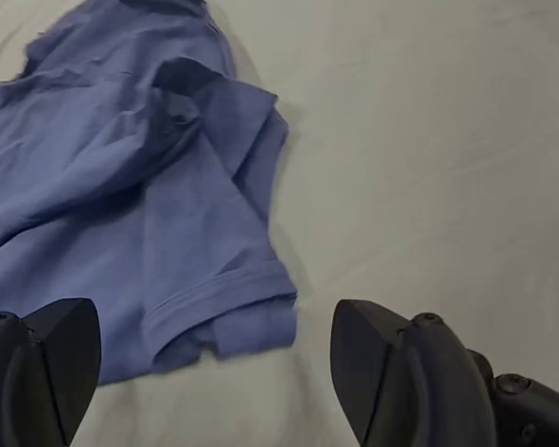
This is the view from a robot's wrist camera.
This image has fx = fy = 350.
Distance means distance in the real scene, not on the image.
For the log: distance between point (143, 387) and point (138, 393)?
0.005 metres.
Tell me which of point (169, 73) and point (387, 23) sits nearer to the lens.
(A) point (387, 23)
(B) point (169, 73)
(B)
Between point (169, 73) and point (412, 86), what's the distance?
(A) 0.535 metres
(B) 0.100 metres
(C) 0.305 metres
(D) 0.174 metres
(D)
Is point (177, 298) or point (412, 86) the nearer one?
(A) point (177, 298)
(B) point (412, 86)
(A)
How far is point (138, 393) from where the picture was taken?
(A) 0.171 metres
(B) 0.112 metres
(A)
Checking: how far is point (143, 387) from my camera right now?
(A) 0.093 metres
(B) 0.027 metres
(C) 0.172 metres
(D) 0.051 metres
(C)
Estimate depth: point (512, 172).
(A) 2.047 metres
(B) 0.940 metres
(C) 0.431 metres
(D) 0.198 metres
(D)
